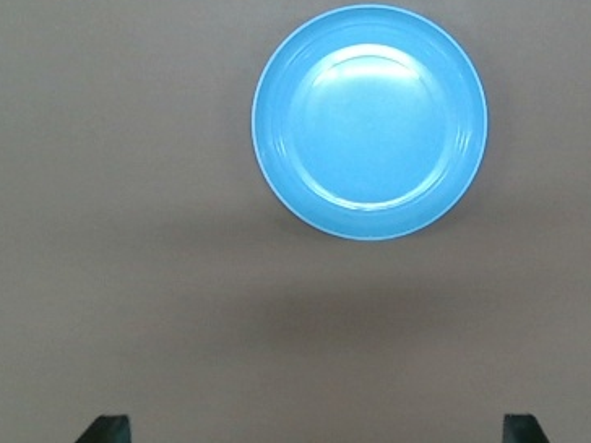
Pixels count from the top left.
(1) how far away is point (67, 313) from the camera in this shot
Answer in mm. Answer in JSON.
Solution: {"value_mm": 601}
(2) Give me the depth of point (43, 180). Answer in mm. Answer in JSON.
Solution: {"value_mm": 577}
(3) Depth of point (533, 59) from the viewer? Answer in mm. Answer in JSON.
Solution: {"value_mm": 520}
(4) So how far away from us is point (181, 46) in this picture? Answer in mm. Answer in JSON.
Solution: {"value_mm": 544}
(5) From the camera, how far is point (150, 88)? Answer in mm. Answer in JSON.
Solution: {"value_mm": 553}
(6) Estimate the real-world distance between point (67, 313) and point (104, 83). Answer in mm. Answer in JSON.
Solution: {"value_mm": 213}
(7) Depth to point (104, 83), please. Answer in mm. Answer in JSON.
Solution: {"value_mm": 556}
